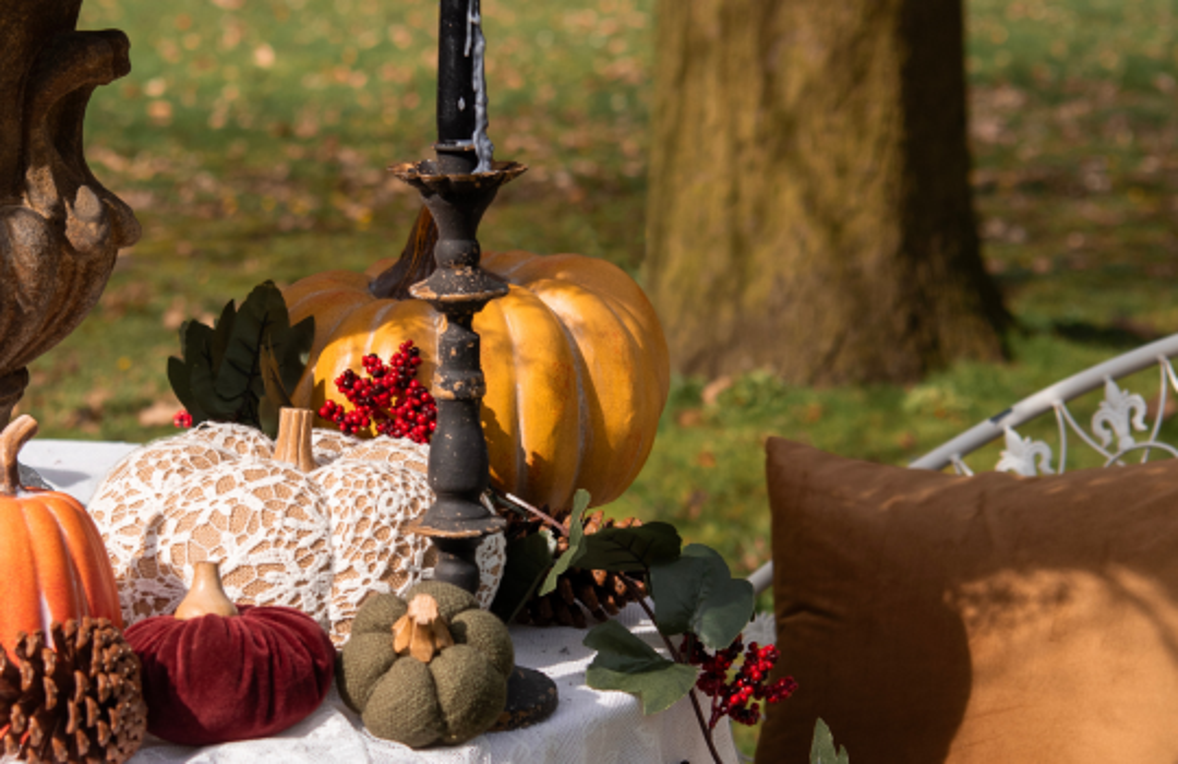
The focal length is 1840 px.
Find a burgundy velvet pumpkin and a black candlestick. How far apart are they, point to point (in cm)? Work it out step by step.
Burgundy velvet pumpkin: at (230, 669), depth ≈ 94.6 cm
Black candlestick: at (463, 389), depth ≈ 105.3 cm
Offset across the image ≈ 18.3 cm
Depth offset = 105.3 - 94.6 = 10.7 cm
Distance = √(offset across the image² + depth offset²) = √(18.3² + 10.7²) = 21.2 cm
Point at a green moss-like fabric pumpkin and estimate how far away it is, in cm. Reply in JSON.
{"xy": [426, 666], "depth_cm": 97.6}
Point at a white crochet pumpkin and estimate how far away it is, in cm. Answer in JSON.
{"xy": [273, 520], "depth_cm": 104.1}
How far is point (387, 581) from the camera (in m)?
1.069
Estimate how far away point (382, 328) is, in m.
1.277
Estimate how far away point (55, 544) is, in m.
0.960
